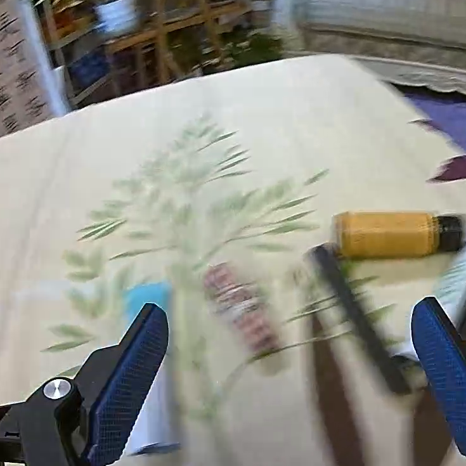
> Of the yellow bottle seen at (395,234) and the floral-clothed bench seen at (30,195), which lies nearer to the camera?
It's the yellow bottle.
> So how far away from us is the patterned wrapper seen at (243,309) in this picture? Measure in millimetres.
It's 176 millimetres away.
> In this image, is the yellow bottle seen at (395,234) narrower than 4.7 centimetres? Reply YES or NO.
YES.
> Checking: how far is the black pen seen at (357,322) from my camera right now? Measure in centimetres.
Its depth is about 17.5 centimetres.
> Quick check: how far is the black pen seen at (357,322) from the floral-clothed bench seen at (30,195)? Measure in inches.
It comes to 11.1 inches.
